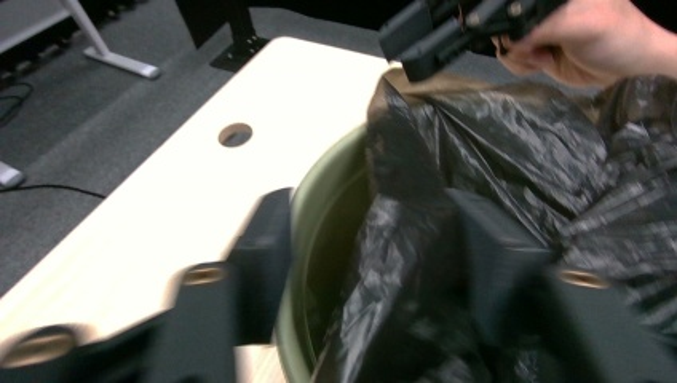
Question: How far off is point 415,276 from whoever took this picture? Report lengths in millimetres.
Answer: Around 88 millimeters

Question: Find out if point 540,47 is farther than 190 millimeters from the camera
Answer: Yes

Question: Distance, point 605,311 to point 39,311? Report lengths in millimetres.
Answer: Around 473 millimeters

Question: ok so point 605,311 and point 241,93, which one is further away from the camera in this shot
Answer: Point 241,93

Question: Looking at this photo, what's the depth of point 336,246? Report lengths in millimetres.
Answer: Around 214 millimeters

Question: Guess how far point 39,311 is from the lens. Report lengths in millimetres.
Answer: Around 354 millimeters

